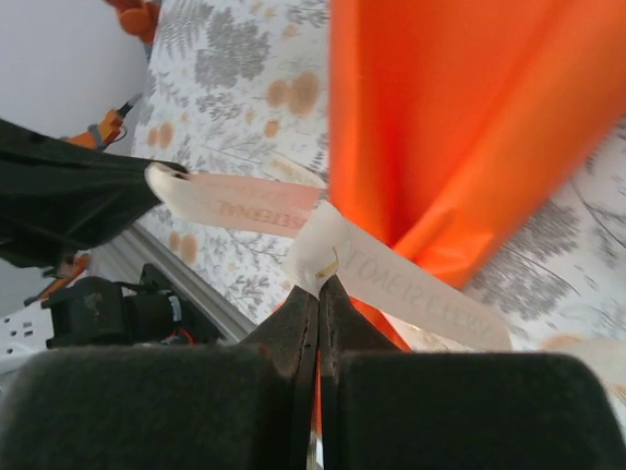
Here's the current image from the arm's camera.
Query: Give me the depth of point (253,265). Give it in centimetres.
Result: 49 cm
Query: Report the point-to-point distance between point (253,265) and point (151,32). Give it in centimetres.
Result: 50 cm
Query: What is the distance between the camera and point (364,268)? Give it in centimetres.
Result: 16 cm
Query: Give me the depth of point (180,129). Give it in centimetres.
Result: 61 cm
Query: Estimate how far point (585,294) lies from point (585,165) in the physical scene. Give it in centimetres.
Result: 8 cm
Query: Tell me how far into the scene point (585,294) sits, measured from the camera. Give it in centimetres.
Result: 27 cm
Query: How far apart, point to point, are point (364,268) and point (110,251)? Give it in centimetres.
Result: 70 cm
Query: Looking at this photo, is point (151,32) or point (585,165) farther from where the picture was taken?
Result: Point (151,32)
